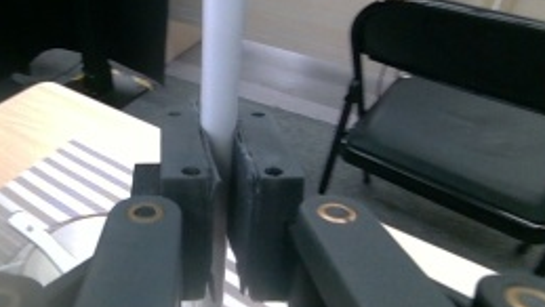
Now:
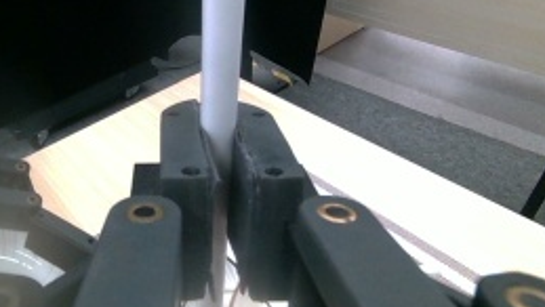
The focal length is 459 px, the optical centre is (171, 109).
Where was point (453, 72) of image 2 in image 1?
[288, 68]
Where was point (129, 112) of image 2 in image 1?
out of view
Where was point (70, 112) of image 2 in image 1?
out of view
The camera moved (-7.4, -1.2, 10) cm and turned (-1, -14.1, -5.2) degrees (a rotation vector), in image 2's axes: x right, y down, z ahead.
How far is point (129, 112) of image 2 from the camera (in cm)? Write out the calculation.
Match in image 1: out of view, so can't triangulate
Estimated depth ≈ 61.5 cm
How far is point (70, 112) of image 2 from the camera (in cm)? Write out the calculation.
Match in image 1: out of view, so can't triangulate
Estimated depth ≈ 171.2 cm
